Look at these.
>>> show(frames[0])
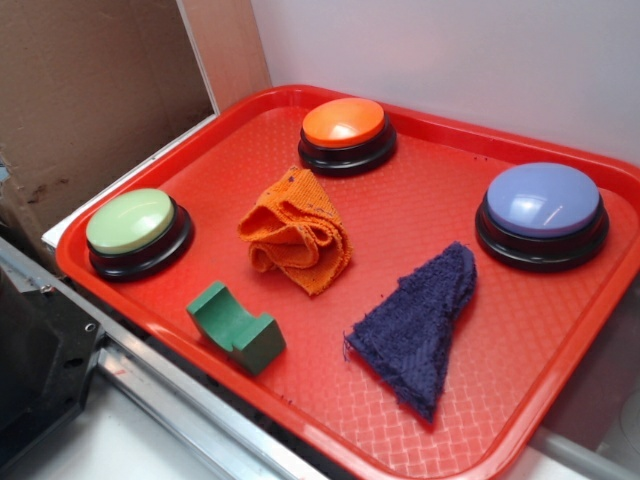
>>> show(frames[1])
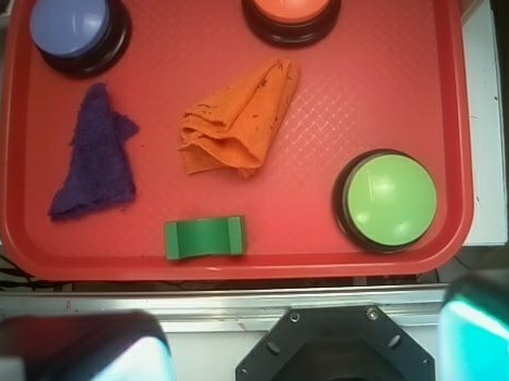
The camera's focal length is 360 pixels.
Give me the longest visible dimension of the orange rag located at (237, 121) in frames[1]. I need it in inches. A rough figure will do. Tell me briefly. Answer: I'd put the orange rag located at (237, 121) in frames[1] at 4 in.
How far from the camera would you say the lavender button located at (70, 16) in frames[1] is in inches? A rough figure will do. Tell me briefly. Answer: Roughly 11 in from the viewpoint.
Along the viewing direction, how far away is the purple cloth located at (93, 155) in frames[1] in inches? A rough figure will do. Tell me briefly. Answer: Around 12 in.
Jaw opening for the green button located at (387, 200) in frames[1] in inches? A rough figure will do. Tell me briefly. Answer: Looks like 3 in.
